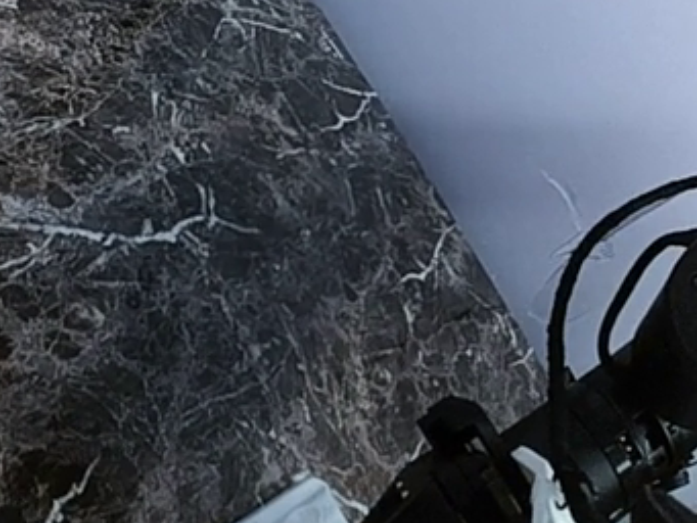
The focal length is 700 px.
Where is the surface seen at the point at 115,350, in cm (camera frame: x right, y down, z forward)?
(-11.4, 4.5, 33.2)

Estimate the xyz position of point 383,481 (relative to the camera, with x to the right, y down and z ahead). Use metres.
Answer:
(0.023, 0.146, 0.452)

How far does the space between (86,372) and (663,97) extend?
2.232 feet

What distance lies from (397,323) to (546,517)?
0.378 metres

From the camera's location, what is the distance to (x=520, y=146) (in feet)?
2.664

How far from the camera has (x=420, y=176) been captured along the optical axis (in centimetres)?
76.8

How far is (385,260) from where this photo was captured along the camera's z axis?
605 mm

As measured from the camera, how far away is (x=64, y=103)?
0.377 meters

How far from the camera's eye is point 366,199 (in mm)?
632

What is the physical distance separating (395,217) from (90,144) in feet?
1.126

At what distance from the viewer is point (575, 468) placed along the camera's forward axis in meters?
0.248

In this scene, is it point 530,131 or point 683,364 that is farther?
point 530,131

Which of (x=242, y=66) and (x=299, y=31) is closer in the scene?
(x=242, y=66)

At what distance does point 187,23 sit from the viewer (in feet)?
1.738

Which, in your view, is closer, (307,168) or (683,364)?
(683,364)

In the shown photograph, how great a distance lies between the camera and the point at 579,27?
2.459 ft

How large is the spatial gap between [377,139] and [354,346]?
291 mm

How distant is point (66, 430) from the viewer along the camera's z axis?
11.32 inches

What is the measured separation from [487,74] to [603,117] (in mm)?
149

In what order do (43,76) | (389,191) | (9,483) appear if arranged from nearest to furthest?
(9,483) < (43,76) < (389,191)

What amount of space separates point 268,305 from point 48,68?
0.660 ft

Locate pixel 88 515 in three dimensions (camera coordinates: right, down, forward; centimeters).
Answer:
(-10.9, 11.1, 27.5)

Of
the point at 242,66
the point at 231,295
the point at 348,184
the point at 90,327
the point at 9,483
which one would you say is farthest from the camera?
the point at 348,184
